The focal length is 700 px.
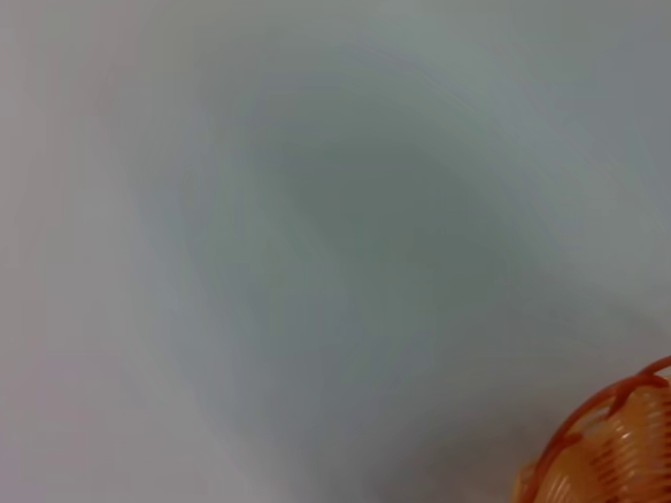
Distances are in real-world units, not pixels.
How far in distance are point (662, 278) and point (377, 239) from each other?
0.11 m

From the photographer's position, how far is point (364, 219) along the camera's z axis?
263 millimetres

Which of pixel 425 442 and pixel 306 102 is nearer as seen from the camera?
pixel 425 442

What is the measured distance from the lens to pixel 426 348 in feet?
0.80

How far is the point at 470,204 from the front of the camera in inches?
10.82

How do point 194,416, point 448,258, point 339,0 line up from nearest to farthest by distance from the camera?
point 194,416 → point 448,258 → point 339,0

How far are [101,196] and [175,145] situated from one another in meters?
0.03

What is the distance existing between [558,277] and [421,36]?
123mm

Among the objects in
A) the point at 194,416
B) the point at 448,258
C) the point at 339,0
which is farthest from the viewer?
the point at 339,0

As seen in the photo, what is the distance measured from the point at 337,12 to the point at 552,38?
101 millimetres

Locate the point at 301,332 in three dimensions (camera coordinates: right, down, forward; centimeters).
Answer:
(-1.2, 2.8, 23.8)

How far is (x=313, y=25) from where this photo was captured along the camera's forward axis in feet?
0.99

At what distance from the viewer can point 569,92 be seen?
0.31 metres

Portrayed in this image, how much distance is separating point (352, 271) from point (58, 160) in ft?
0.37

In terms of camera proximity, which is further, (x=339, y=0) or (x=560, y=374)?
(x=339, y=0)

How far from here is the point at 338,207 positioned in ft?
0.86

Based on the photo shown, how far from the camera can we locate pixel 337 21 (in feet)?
1.00

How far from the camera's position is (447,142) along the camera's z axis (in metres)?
0.29

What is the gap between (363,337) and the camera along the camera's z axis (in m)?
0.24

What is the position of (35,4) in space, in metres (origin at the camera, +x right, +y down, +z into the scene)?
(-0.119, -0.098, 0.279)

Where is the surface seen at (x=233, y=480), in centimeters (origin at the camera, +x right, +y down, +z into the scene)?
(-3.1, 6.9, 21.2)

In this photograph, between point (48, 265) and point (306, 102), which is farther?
point (306, 102)
